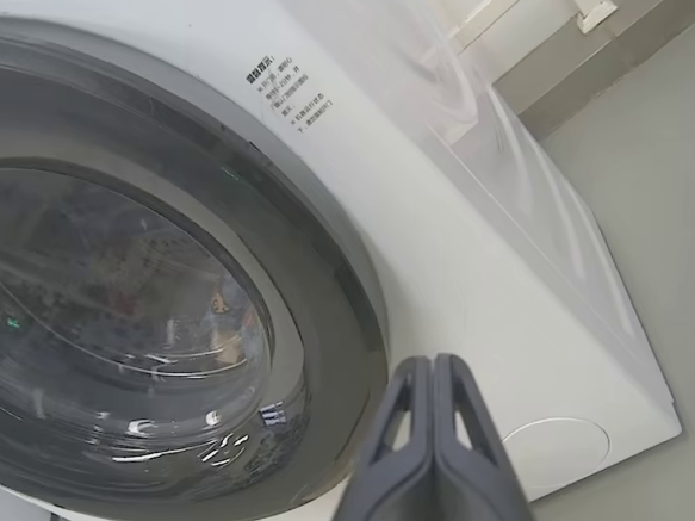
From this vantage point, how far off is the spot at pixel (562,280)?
It's about 420 millimeters away.
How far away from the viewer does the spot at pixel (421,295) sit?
I'd estimate 408 millimeters.
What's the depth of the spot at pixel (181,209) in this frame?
359 millimeters from the camera.
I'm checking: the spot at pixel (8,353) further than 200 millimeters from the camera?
Yep.
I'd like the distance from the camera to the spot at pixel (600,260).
I'd say 575 millimeters.
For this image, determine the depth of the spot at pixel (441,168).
Approximately 358 millimeters.
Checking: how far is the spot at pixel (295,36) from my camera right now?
Maybe 322 millimeters.
